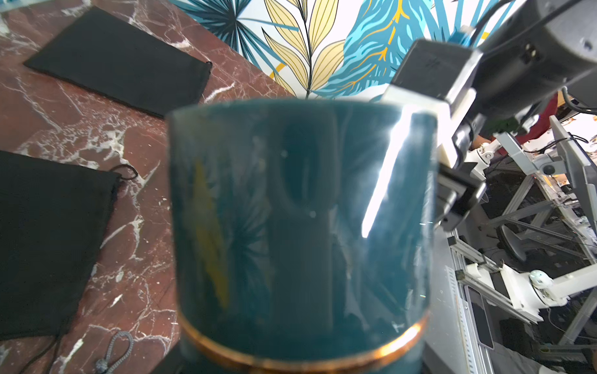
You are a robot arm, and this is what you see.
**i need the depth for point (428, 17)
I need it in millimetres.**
About 551 millimetres.

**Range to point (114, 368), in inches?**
About 10.5 inches.

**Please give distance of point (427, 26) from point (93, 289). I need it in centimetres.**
About 84.1 centimetres.

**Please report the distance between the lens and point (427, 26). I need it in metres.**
About 0.566 metres.

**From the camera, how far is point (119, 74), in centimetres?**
About 42.7 centimetres.

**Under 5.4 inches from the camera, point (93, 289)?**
No.

